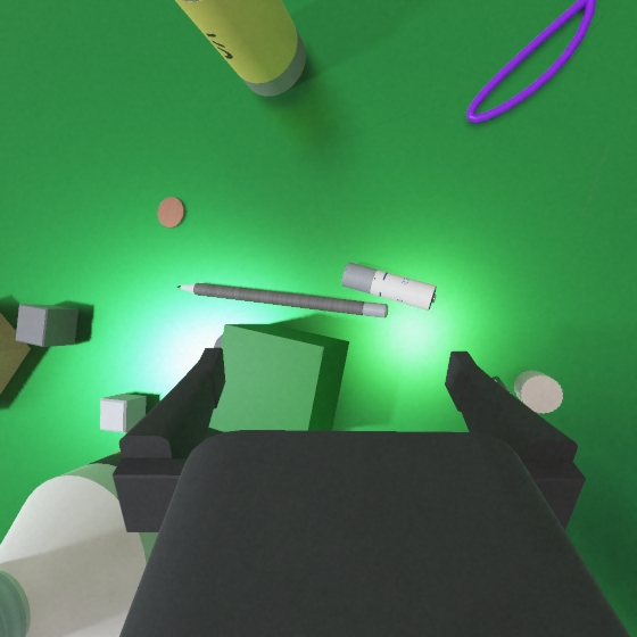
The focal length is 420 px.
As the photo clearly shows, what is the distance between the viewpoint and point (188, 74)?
0.907ft

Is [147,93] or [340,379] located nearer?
[340,379]

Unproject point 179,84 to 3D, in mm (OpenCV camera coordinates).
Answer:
(-93, -157, 278)

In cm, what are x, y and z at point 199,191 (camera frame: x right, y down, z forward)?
(-7.8, -8.4, 27.3)

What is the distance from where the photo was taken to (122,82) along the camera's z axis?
0.292m

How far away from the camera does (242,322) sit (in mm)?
264

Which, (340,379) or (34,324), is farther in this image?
(34,324)

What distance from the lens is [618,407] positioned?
8.01 inches

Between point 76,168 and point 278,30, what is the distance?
184 mm

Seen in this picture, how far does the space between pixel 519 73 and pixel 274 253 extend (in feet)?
0.536

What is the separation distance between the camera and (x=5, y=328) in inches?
12.40

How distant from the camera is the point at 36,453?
315 millimetres

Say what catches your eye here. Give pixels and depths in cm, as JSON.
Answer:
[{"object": "coin", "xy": [171, 212], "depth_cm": 27.8}, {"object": "pen", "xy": [289, 299], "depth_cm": 24.6}, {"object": "cap", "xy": [538, 391], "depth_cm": 19.4}, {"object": "bottle", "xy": [72, 557], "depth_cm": 14.8}, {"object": "battery", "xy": [389, 286], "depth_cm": 22.2}, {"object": "block", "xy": [279, 379], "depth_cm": 19.9}]

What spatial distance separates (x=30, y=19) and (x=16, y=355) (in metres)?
0.256

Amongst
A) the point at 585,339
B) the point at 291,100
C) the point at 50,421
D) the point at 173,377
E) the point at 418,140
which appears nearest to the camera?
the point at 585,339

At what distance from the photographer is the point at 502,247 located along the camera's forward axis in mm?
219

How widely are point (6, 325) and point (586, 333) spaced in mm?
389

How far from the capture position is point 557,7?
0.695 ft
